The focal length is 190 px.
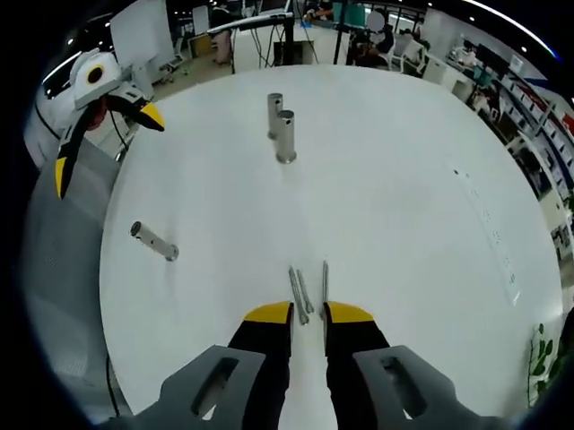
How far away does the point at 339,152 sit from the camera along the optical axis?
236 millimetres

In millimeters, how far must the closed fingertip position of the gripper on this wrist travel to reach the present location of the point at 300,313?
28

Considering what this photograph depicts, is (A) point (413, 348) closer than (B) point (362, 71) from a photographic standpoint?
Yes

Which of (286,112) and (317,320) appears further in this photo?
(286,112)

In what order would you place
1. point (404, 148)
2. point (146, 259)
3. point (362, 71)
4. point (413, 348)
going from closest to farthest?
point (413, 348), point (146, 259), point (404, 148), point (362, 71)

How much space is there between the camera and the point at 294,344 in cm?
13.4

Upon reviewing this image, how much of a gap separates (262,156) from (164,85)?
4.155m

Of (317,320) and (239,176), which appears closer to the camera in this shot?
(317,320)

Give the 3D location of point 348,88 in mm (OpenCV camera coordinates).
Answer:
(113, -297, 347)

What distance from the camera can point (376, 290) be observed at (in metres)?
0.156

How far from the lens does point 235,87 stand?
343 mm

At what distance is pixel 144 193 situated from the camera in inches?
7.93

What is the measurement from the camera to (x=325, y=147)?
0.240 m

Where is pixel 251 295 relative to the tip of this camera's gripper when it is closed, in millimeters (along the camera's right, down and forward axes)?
(-45, 4, 27)

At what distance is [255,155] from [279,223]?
10.3 centimetres

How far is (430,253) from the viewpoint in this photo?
0.568 feet

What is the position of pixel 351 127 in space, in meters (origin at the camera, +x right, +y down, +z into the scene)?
(0.082, -0.143, 0.266)

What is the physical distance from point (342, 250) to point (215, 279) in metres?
0.121

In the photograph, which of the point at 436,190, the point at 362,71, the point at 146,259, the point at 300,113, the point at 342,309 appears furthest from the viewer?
the point at 362,71

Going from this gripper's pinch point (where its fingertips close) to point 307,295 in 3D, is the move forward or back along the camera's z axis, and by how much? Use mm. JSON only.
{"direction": "forward", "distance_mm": 29}

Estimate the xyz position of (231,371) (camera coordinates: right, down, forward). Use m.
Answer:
(-0.024, 0.055, 0.049)

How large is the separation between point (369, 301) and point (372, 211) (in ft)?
0.309

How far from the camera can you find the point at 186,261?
163 millimetres

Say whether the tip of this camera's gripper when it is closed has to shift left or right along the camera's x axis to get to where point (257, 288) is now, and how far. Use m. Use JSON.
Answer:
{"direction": "left", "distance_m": 0.040}

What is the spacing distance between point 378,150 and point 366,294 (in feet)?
0.645

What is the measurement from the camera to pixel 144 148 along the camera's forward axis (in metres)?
0.251

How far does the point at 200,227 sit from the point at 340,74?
1.626 ft
